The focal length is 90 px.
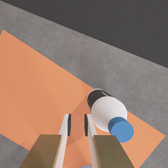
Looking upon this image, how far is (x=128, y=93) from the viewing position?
289 millimetres

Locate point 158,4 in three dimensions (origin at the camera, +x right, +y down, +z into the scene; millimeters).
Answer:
(891, -957, 1182)

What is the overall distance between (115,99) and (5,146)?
0.375m

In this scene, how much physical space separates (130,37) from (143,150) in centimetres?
126.1

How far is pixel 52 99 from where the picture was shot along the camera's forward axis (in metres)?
0.274

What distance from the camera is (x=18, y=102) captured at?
0.268 meters

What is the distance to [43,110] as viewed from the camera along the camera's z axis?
0.904ft

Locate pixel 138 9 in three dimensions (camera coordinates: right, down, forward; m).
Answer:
(0.661, -0.903, 1.172)

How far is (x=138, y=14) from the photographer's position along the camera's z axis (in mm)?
1178

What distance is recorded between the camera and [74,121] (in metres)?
0.286

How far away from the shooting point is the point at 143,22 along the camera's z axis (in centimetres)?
119.3

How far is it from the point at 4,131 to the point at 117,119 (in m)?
0.348

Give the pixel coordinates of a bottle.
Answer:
[109,115]

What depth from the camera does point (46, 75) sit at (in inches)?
10.42

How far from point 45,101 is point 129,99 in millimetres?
259
